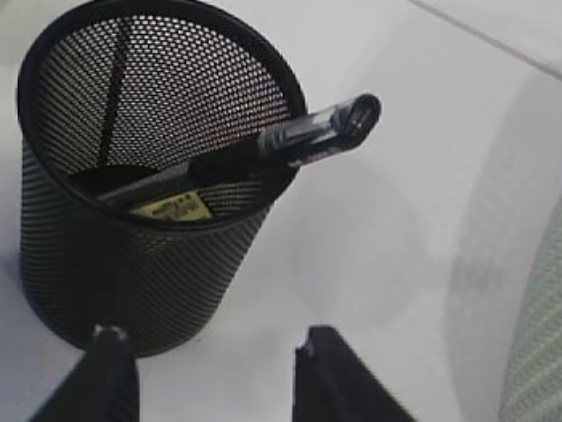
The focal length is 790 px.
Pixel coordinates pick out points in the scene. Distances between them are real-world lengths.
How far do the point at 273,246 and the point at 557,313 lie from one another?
110 mm

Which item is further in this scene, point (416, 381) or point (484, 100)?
point (484, 100)

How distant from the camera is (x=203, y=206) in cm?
30.6

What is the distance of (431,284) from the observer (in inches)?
13.32

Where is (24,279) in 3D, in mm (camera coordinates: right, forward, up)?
(-91, 277, -25)

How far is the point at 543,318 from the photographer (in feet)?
0.955

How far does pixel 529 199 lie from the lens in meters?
0.377

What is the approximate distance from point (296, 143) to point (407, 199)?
160 mm

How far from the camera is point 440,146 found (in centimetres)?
38.0

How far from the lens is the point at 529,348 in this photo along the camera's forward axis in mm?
296

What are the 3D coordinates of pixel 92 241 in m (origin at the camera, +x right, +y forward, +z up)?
(-0.052, 0.213, -0.008)

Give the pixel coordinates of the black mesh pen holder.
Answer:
[148,177]

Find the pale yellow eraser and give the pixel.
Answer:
(171, 206)

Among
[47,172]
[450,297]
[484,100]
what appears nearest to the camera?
[47,172]

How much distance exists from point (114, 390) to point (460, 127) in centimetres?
31.8

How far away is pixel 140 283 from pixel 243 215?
0.138ft

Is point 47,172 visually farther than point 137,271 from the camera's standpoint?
No

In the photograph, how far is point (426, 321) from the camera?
32.8 cm

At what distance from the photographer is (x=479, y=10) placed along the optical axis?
1.435 feet
